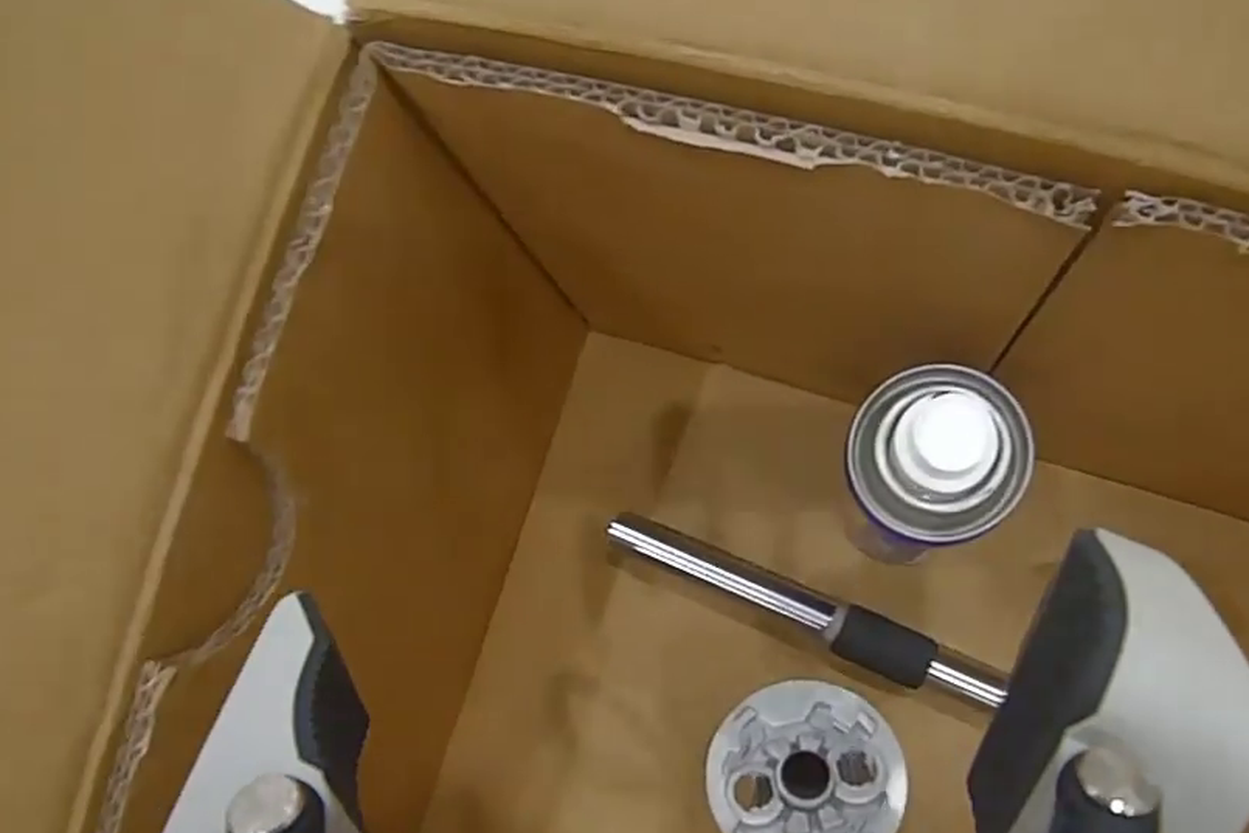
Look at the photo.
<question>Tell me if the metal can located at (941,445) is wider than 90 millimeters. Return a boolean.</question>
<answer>false</answer>
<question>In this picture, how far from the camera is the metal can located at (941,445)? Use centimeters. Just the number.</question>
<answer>16.5</answer>
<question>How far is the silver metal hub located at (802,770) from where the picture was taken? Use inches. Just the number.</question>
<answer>8.7</answer>
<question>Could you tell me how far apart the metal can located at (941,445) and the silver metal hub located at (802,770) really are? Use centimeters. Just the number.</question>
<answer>10.8</answer>
